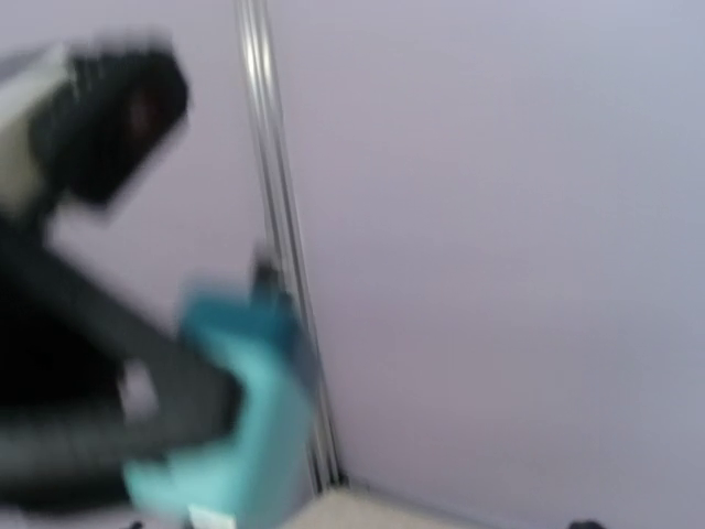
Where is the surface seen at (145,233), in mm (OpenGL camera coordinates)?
(-215, 34, -583)

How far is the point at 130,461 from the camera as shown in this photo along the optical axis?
0.093 meters

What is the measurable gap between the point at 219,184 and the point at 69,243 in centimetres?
20.4

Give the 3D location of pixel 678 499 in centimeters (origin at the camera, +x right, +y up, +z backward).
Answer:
(34.1, -24.2, -50.4)

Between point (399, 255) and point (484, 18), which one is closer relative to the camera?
point (484, 18)

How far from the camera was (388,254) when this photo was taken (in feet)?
2.162

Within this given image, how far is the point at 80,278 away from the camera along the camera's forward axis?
0.342ft

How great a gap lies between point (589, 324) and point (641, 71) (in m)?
0.245

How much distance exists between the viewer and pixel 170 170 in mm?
604

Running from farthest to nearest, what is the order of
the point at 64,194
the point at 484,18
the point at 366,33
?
the point at 366,33, the point at 484,18, the point at 64,194

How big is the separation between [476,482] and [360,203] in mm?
369

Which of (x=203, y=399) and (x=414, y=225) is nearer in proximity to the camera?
(x=203, y=399)

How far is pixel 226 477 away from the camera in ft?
0.305

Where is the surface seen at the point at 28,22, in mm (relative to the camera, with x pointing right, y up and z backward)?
(-298, 226, -459)

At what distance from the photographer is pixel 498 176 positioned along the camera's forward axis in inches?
21.77

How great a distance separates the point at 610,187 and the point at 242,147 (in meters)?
0.432

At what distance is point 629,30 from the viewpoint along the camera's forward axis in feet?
1.448

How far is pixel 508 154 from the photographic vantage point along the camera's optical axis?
1.775 feet

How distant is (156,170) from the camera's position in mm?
591

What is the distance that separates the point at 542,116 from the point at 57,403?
487 millimetres

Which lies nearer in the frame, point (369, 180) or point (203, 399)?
point (203, 399)

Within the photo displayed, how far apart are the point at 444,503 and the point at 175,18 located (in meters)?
0.681

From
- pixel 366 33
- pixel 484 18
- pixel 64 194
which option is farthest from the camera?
pixel 366 33
